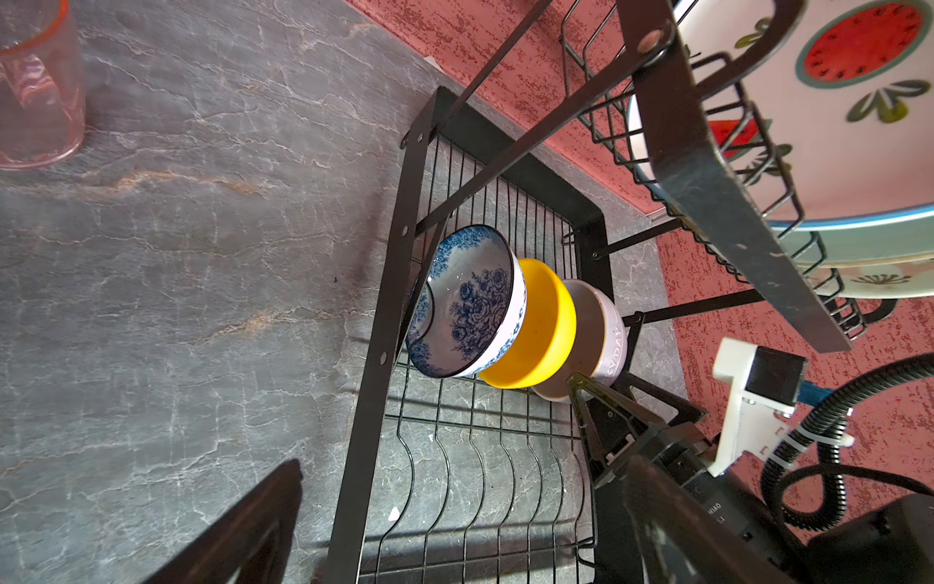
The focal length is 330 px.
would 4 in of forward travel leave the gripper short of the yellow bowl @ x=536, y=355
Return a boolean.
true
Is my end effector aligned on the blue-white bowl @ x=468, y=317 inside 1.4 in? Return a boolean.
false
I need to center on the yellow bowl @ x=536, y=355. Shift left or right?
right
how far is the blue-white bowl @ x=468, y=317 in front of gripper along the direction its pointing
Answer in inches.
7.8 in
